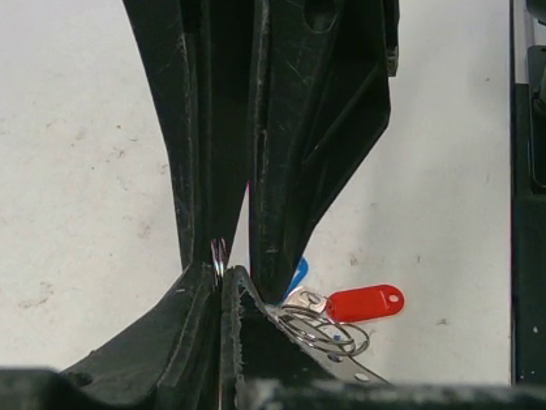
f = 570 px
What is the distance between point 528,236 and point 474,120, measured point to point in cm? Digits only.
13.3

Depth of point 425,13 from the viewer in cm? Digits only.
62.3

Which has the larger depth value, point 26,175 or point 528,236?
point 26,175

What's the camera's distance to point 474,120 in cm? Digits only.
48.0

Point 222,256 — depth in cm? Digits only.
16.3

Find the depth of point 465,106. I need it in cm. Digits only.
49.5

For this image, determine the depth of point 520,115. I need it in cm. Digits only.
47.3

